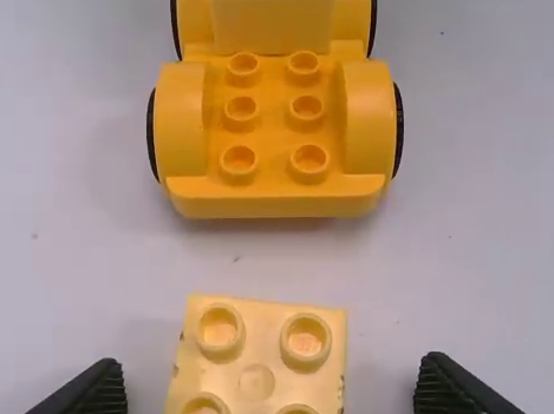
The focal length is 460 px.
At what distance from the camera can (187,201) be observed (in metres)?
0.106

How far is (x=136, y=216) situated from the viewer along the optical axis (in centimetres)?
12.4

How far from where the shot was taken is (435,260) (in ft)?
0.384

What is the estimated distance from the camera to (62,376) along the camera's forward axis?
101mm

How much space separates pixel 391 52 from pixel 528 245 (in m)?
0.079

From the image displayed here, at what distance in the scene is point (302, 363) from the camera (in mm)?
82

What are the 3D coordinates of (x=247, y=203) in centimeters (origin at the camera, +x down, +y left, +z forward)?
(-0.1, 0.7, 10.6)

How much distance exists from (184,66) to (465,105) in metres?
0.089

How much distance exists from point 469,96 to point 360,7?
1.88 inches

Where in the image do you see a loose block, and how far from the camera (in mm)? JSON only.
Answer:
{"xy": [258, 381], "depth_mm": 82}

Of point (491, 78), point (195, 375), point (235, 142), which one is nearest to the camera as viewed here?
point (195, 375)

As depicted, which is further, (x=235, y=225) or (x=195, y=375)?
(x=235, y=225)

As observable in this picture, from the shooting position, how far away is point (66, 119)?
5.66 inches

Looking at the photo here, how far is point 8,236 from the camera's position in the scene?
0.397 feet

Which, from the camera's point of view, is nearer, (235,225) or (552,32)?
(235,225)

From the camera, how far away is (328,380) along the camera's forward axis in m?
0.082

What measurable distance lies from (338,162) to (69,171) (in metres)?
0.079

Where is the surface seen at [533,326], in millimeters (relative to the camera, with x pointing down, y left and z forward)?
(28, -60, 108)
